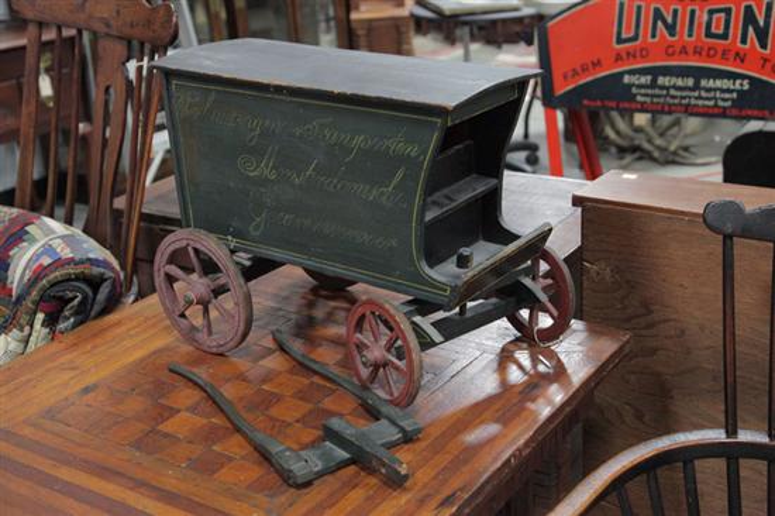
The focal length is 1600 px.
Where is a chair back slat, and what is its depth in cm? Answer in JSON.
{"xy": [143, 161], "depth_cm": 323.3}
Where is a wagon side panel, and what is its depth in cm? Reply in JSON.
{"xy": [306, 178], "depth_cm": 274.0}
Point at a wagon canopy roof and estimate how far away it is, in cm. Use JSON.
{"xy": [350, 74], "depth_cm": 269.8}
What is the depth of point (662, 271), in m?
3.152
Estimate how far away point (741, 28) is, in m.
4.247
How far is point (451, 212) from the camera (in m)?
2.744
